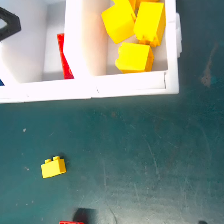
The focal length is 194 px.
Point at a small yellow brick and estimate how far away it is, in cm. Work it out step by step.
Pixel: (53, 167)
Edge pixels: (41, 170), (64, 163)
Size in pixels = √((64 − 41)² + (170 − 163)²) = 24 px
Real size ≈ 3.7 cm
Depth = focal length × real size / size in pixels = 194 × 3.7 / 24 = 29.9 cm
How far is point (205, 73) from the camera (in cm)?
25.1
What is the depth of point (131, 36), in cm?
28.6
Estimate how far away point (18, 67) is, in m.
0.286
